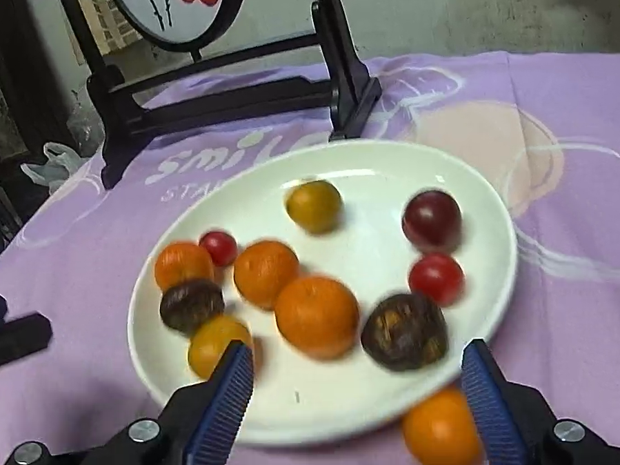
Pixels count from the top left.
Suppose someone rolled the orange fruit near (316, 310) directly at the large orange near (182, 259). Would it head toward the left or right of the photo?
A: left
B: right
A
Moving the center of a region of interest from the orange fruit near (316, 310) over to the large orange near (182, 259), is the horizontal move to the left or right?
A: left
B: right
A
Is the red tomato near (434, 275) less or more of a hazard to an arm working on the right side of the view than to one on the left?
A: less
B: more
B
